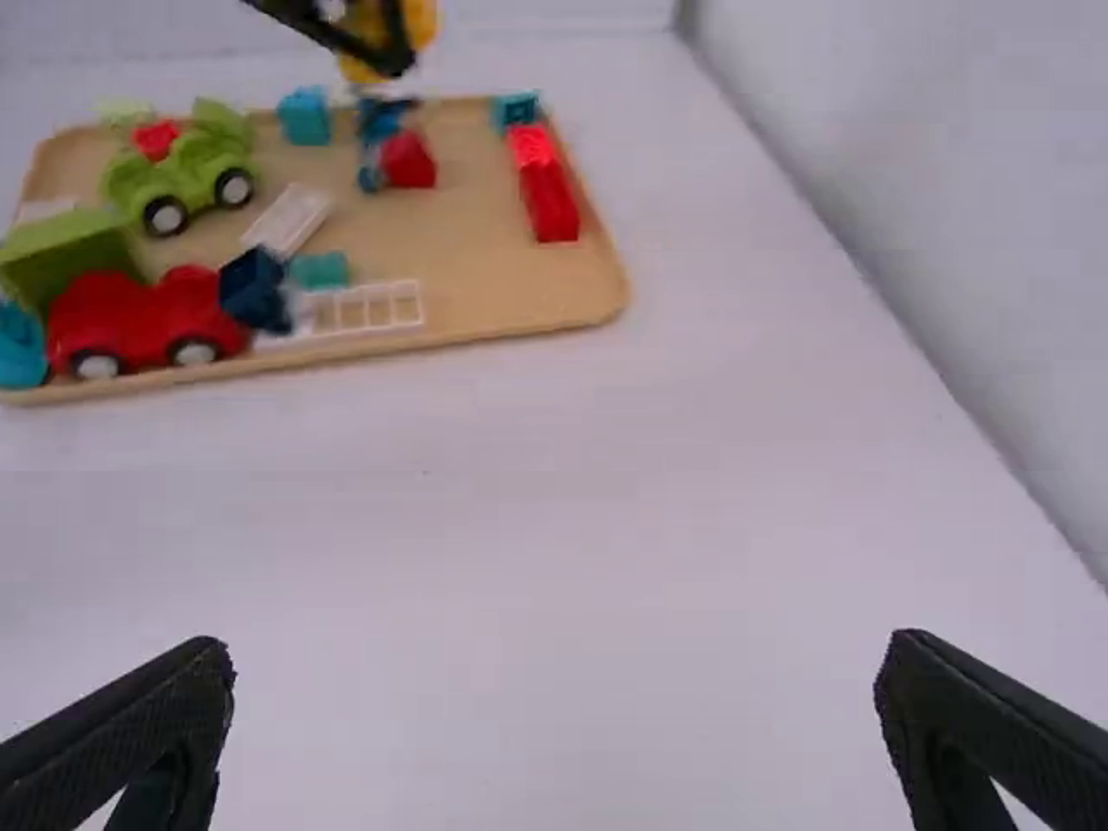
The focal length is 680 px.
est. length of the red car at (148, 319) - 9.5 centimeters.
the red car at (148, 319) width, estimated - 4.7 centimeters.
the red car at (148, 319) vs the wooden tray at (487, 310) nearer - The red car.
